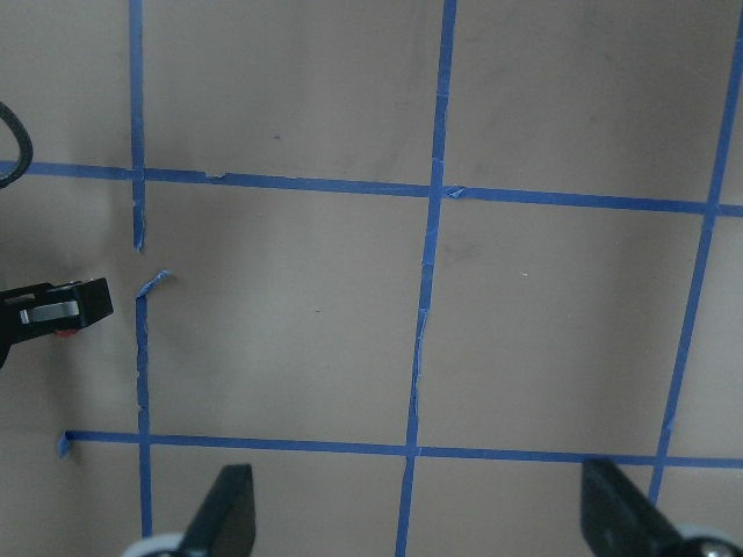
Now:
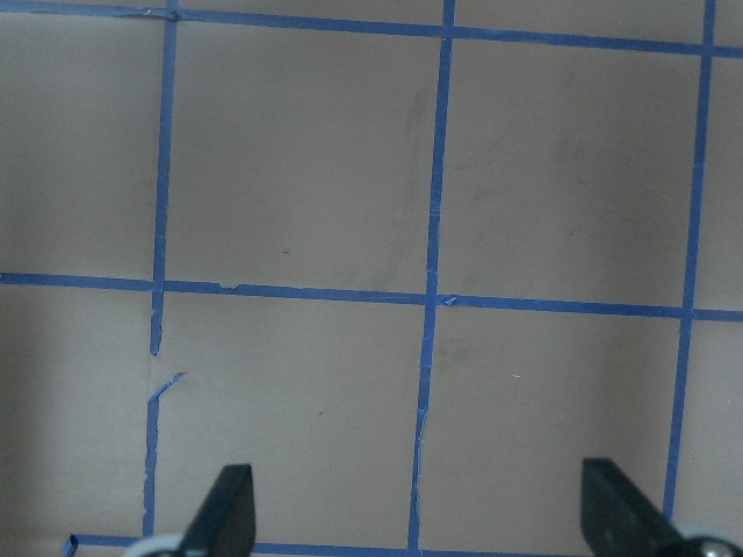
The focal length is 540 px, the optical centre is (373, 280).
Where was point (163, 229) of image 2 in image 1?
[139, 110]
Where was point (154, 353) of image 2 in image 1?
[139, 247]
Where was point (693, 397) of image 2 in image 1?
[708, 298]
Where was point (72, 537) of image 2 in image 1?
[67, 434]
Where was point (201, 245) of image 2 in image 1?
[182, 128]
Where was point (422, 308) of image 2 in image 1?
[425, 200]
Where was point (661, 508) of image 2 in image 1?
[663, 409]
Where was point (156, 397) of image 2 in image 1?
[143, 294]
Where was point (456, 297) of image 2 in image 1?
[463, 189]
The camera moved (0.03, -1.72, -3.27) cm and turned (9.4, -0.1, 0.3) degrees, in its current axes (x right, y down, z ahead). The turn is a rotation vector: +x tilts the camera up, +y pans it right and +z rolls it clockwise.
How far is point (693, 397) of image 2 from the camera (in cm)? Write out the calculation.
In image 1: (708, 298)
Lens distortion: small
With the camera's turn undone = (708, 298) rotated by (-9.4, 0.1, -0.3) degrees = (716, 386)
Parallax in x = 716 − 693 = 23 px
Pixels from centre = 716 − 373 = 343 px
Depth = (focal length × move right − pixels from centre × move ahead) ÷ parallax = (540 × 0.03 − 343 × (-3.27)) ÷ 23 = (16.2 − (-1121.61)) ÷ 23 = 1137.81 ÷ 23 = 49.5 cm
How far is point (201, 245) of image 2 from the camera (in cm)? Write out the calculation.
In image 1: (182, 128)
Lens distortion: small
With the camera's turn undone = (182, 128) rotated by (-9.4, 0.1, -0.3) degrees = (188, 221)
Parallax in y = 221 − 245 = -24 px
Pixels from centre = 221 − 280 = -59 px
Depth = (focal length × move down − pixels from centre × move ahead) ÷ parallax = (540 × (-1.72) − (-59) × (-3.27)) ÷ (-24) = (-928.8 − 192.93) ÷ (-24) = -1121.73 ÷ (-24) = 46.7 cm
